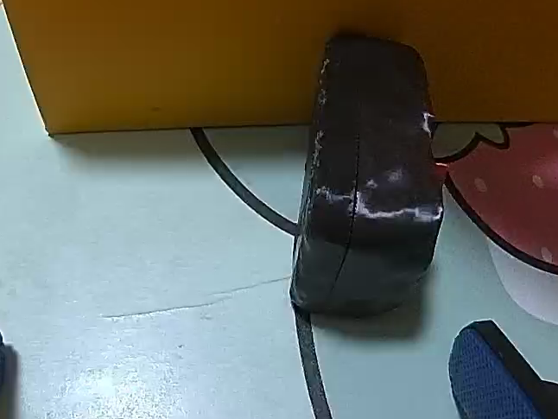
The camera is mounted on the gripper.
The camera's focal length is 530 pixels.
Question: Moving the dark case at (365, 190) toward the orange box at (314, 26): up or down, as seen in the picture?
Answer: up

Question: Does the width of the dark case at (365, 190) exceed 14 millimeters? Reply YES or NO.
Answer: YES

Question: which direction does the dark case at (365, 190) have to move sideways to be centered in the pic?
Answer: left

